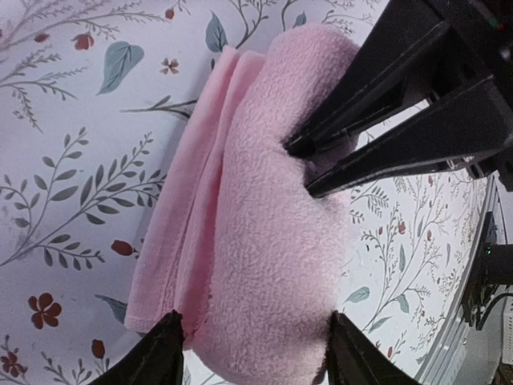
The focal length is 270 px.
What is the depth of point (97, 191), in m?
0.106
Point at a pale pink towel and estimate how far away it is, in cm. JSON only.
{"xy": [243, 253], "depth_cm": 8.8}
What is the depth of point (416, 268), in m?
0.212
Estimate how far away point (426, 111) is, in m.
0.070
